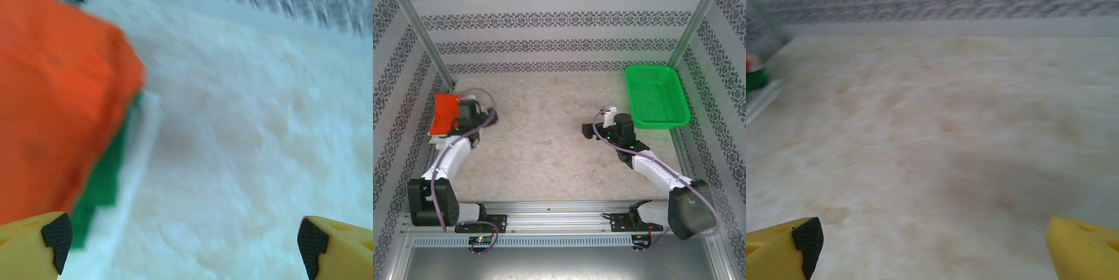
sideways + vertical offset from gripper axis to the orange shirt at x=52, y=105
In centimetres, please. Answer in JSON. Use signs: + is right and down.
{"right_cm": -9.7, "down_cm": -2.3}
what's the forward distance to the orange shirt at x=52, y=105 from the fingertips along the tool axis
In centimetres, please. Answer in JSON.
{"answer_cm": 9.1}
